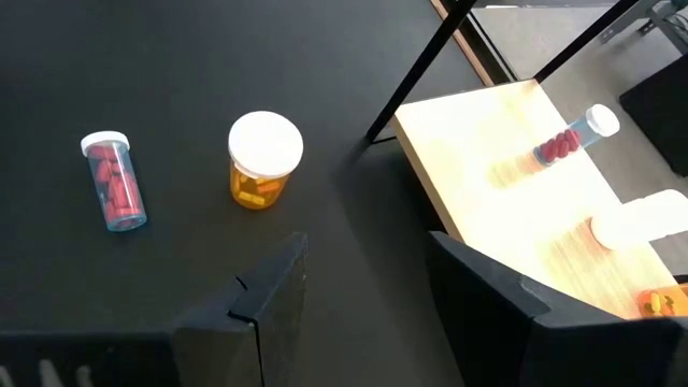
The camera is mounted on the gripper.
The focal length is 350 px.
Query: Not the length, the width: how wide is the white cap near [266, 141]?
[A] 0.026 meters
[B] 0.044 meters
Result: B
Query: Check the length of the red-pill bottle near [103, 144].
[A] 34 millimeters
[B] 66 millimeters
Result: B
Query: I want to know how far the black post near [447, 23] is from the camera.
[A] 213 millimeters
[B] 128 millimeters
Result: A
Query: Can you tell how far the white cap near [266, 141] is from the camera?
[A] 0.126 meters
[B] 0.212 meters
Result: B
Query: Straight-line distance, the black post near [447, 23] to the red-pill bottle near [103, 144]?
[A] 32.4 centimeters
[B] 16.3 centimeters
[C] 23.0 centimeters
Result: C
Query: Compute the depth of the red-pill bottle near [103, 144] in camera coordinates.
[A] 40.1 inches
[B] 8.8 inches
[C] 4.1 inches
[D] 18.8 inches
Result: B
